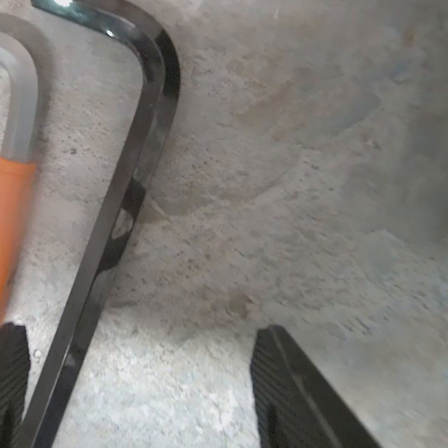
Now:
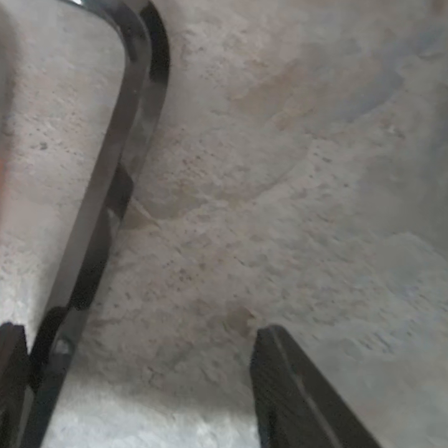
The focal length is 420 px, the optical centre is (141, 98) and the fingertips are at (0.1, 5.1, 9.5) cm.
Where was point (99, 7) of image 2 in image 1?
[122, 35]
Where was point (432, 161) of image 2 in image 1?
[404, 169]
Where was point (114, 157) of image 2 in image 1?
[132, 161]
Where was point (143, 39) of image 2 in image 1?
[158, 62]
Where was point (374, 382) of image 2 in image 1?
[356, 361]
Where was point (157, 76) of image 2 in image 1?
[169, 93]
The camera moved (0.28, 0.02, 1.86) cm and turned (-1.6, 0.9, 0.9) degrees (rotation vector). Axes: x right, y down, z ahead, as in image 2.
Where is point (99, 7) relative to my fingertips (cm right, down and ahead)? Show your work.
Match in image 1: (122, 35)
Lens distortion: small
Corrected for the turn = (122, 35) rotated by (1.6, -0.9, -0.9) degrees = (114, 23)
Shift in y = 23 - 7 = 16 px
Pixels from centre = 23 - 98 = -75 px
Depth = (focal length * move down - pixels from centre * move ahead) / shift = (420 * 0.02 - (-75) * 1.86) / 16 = (8.4 - (-139.5)) / 16 = 147.9 / 16 = 9.2 cm
Right of the camera = (x - centre x) * depth / focal length = (99 - 141) * 9.2 / 420 = -0.9 cm
Down from the camera = (y - centre y) * depth / focal length = (7 - 98) * 9.2 / 420 = -2.0 cm
Offset = (right, down, depth) - fingertips = (-0.9, -2.0, 9.2) - (0.1, 5.1, 9.5) = (-1.0, -7.1, -0.3) cm
Between the fingers? no
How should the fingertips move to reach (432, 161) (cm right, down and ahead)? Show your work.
Match in image 1: (404, 169)
Lens distortion: small
Corrected for the turn = (404, 169) rotated by (1.6, -0.9, -0.9) degrees = (395, 152)
Shift in x = 395 - 432 = -37 px
Pixels from centre = 395 - 141 = 254 px
Depth = (focal length * move right - pixels from centre * move ahead) / shift = (420 * 0.28 - 254 * 1.86) / (-37) = (117.6 - 472.44) / (-37) = -354.84 / (-37) = 9.6 cm
Right of the camera = (x - centre x) * depth / focal length = (432 - 141) * 9.6 / 420 = 6.7 cm
Down from the camera = (y - centre y) * depth / focal length = (161 - 98) * 9.6 / 420 = 1.4 cm
Offset = (right, down, depth) - fingertips = (6.7, 1.4, 9.6) - (0.1, 5.1, 9.5) = (6.6, -3.7, 0.1) cm
Between the fingers? no
